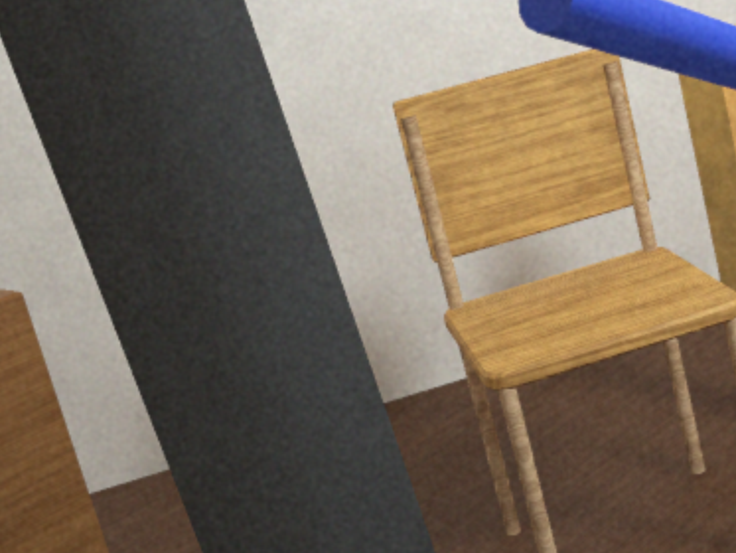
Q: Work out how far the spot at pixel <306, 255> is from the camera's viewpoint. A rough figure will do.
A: About 358 mm.
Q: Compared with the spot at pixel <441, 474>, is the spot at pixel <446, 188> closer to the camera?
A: Yes.
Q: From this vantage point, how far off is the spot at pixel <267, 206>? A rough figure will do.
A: About 348 mm.
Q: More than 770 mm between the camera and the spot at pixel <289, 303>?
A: No.
